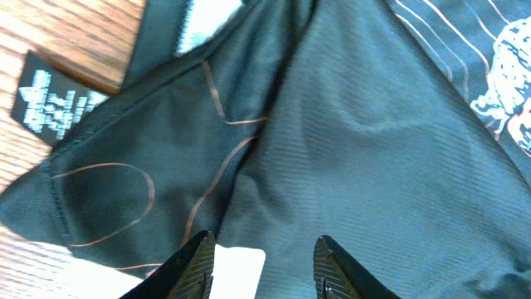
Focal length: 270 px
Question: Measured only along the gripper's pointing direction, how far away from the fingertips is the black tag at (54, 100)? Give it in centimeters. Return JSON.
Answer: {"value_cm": 3.3}

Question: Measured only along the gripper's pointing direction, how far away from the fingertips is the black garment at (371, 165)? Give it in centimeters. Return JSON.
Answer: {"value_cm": 5.0}

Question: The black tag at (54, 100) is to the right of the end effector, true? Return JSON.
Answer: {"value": false}

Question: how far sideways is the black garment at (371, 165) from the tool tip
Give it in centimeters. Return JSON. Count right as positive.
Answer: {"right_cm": 5.4}

